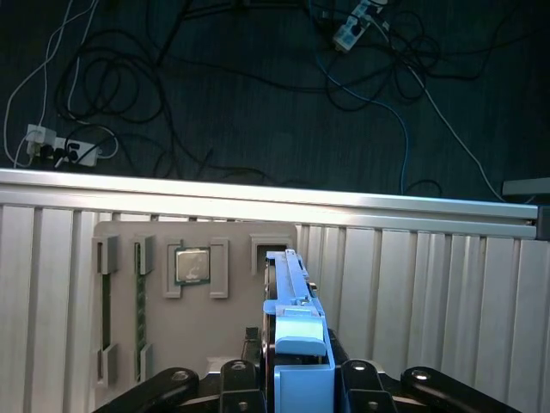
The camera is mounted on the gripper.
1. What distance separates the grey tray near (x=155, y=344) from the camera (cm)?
34.9 cm
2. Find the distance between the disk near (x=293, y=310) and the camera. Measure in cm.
13.1 cm
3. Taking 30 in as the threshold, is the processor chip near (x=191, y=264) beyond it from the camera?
no
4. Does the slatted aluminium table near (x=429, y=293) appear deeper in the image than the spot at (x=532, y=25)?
no
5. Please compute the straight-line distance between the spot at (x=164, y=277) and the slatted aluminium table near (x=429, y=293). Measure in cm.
28.4 cm
